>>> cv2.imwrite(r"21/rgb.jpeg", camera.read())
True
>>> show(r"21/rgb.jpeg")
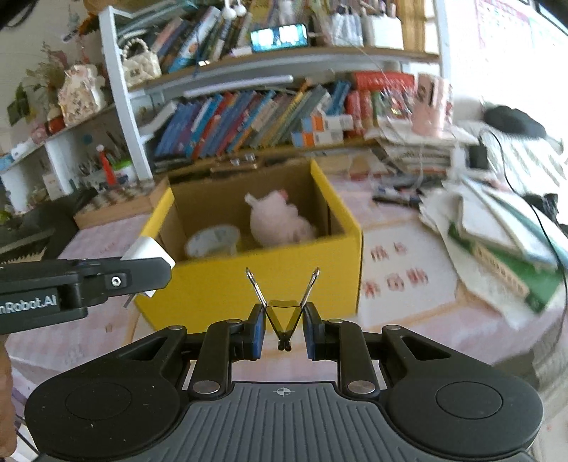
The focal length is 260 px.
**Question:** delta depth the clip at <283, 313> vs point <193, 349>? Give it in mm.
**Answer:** 39

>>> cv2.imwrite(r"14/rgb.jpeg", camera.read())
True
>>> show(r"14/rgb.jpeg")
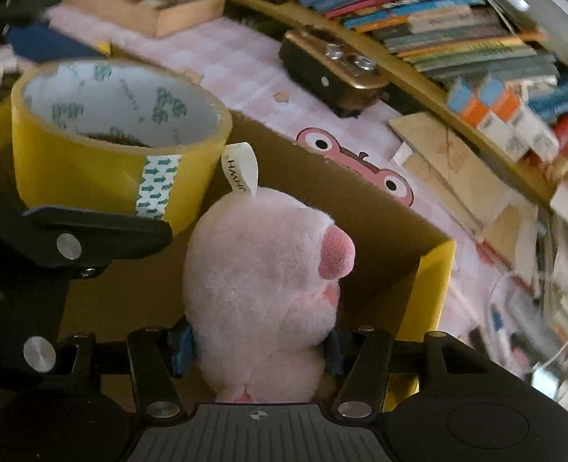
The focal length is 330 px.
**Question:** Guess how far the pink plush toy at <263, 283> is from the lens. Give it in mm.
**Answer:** 102

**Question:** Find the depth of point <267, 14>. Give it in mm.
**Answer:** 451

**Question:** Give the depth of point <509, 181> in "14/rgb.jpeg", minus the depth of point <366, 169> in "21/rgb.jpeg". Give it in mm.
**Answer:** -205

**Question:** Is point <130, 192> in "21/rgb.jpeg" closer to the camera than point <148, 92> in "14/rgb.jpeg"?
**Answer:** nope

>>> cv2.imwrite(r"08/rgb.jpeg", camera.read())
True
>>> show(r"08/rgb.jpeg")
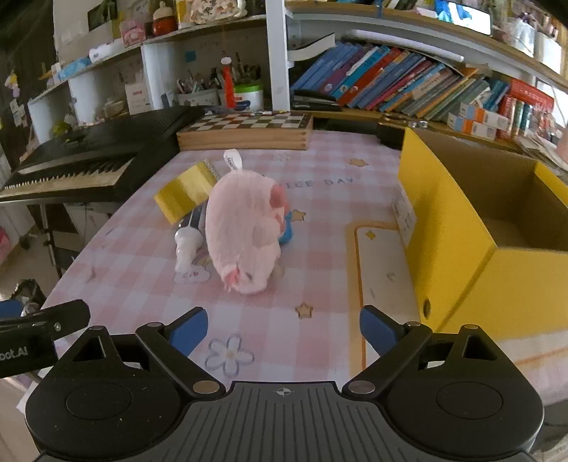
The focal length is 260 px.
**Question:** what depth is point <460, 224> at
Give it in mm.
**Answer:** 159

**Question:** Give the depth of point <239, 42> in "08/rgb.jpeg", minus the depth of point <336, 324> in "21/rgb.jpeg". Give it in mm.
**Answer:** 610

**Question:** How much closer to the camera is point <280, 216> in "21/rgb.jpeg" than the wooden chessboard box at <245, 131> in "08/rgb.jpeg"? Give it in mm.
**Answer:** 121

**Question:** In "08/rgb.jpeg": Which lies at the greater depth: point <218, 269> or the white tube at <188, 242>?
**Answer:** white tube at <188, 242>

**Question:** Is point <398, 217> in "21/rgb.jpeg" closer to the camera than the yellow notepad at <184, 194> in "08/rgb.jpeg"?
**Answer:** nope

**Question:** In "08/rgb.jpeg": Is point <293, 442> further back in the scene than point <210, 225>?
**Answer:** nope

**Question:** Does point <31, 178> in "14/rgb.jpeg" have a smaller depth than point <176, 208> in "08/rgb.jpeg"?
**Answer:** yep

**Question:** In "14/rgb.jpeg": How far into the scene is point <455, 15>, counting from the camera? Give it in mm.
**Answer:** 364

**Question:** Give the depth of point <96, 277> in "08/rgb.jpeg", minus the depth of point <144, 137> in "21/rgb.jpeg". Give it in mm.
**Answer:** -404

